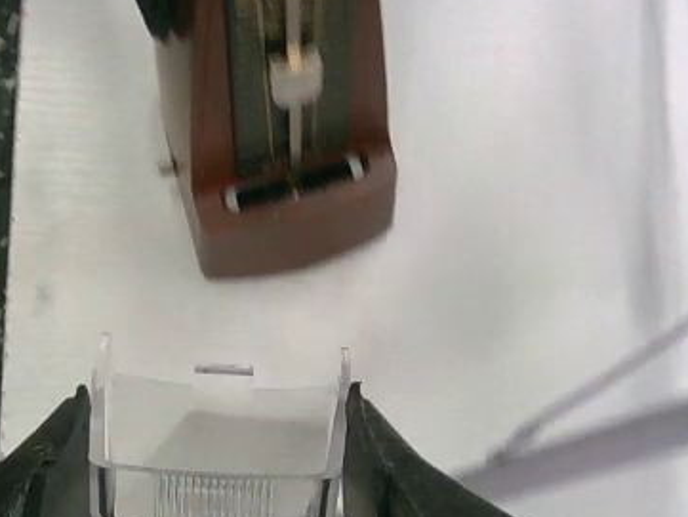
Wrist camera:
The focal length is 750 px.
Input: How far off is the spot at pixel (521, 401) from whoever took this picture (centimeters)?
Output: 35.9 centimetres
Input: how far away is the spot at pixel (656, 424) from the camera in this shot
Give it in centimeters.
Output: 21.1 centimetres
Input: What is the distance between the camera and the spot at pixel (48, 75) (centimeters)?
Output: 35.4 centimetres
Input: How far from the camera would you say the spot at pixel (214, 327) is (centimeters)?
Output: 34.2 centimetres
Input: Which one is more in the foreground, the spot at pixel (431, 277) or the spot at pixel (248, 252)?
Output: The spot at pixel (248, 252)
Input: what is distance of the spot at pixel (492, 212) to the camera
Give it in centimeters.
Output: 37.7 centimetres
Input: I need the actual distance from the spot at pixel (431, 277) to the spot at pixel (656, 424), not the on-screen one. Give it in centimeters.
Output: 16.4 centimetres
